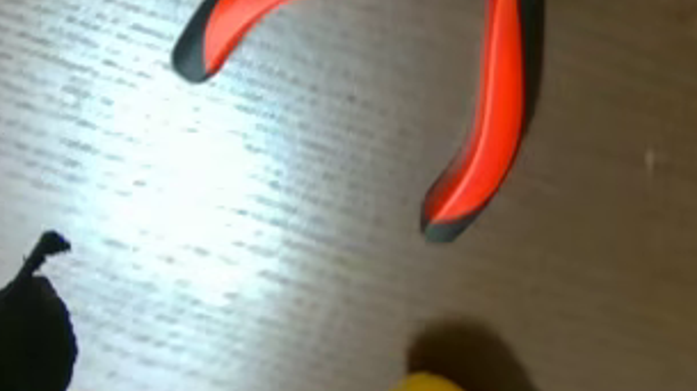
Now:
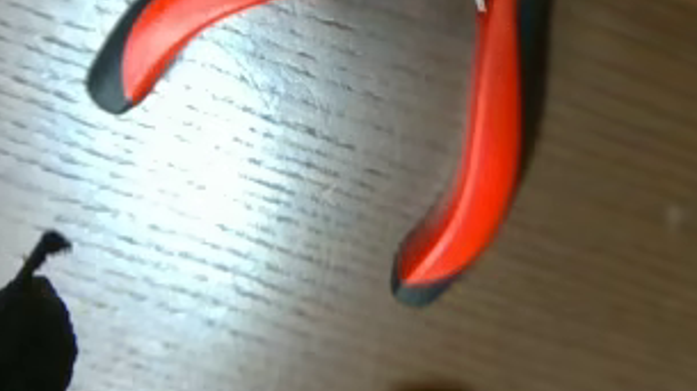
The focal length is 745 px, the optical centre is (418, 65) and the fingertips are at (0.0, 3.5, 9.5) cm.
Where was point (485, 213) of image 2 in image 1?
[495, 165]
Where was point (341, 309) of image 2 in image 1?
[376, 256]
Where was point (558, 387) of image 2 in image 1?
[562, 320]
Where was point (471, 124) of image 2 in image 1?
[484, 87]
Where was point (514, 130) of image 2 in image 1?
[518, 91]
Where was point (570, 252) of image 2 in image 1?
[566, 197]
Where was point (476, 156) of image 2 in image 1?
[488, 114]
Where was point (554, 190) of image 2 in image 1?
[551, 142]
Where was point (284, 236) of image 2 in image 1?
[328, 192]
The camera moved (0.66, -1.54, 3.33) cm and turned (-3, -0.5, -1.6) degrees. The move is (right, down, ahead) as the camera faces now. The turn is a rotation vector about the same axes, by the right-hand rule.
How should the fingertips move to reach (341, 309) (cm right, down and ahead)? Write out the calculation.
Match in image 1: (376, 256)
Lens distortion: small
Corrected for the turn = (376, 256) rotated by (3, 0.5, 1.6) degrees = (378, 214)
Parallax in y = 214 - 309 = -95 px
Pixels from centre = 214 - 65 = 149 px
Depth = (focal length * move down - pixels from centre * move ahead) / parallax = (745 * (-1.54) - 149 * 3.33) / (-95) = (-1147.3 - 496.17) / (-95) = -1643.47 / (-95) = 17.3 cm
Right of the camera = (x - centre x) * depth / focal length = (341 - 418) * 17.3 / 745 = -1.8 cm
Down from the camera = (y - centre y) * depth / focal length = (309 - 65) * 17.3 / 745 = 5.7 cm
Offset = (right, down, depth) - fingertips = (-1.8, 5.7, 17.3) - (0.0, 3.5, 9.5) = (-1.8, 2.2, 7.8) cm
Between the fingers? no
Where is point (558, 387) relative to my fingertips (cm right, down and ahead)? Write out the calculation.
Match in image 1: (562, 320)
Lens distortion: small
Corrected for the turn = (562, 320) rotated by (3, 0.5, 1.6) degrees = (560, 281)
Parallax in y = 281 - 387 = -106 px
Pixels from centre = 281 - 65 = 216 px
Depth = (focal length * move down - pixels from centre * move ahead) / parallax = (745 * (-1.54) - 216 * 3.33) / (-106) = (-1147.3 - 719.28) / (-106) = -1866.58 / (-106) = 17.6 cm
Right of the camera = (x - centre x) * depth / focal length = (558 - 418) * 17.6 / 745 = 3.3 cm
Down from the camera = (y - centre y) * depth / focal length = (387 - 65) * 17.6 / 745 = 7.6 cm
Offset = (right, down, depth) - fingertips = (3.3, 7.6, 17.6) - (0.0, 3.5, 9.5) = (3.3, 4.1, 8.1) cm
Between the fingers? no
